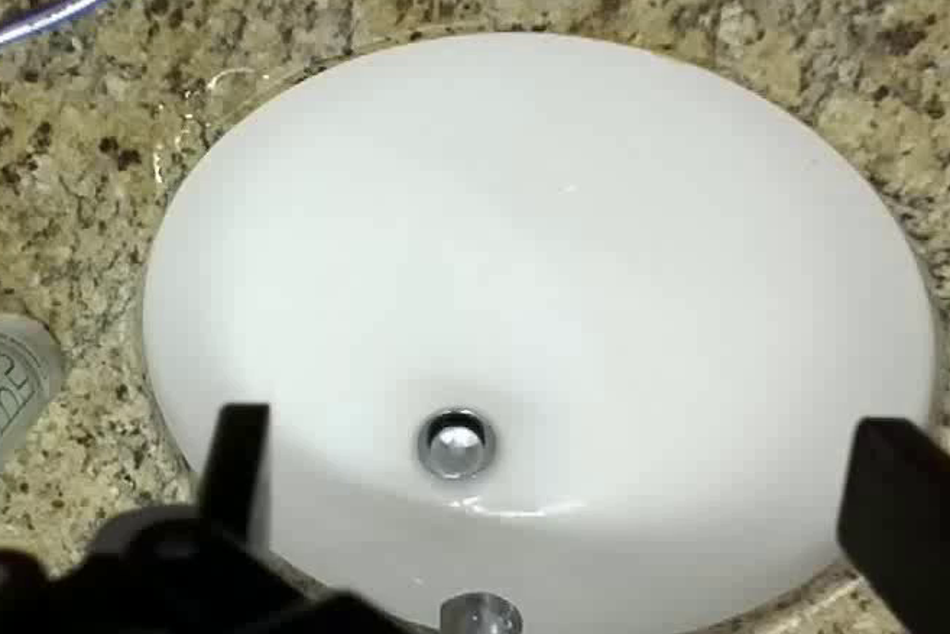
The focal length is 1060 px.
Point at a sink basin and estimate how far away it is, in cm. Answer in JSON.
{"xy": [545, 233], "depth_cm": 52.2}
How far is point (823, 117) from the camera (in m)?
0.482
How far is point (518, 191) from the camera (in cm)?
51.4
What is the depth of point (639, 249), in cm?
52.0
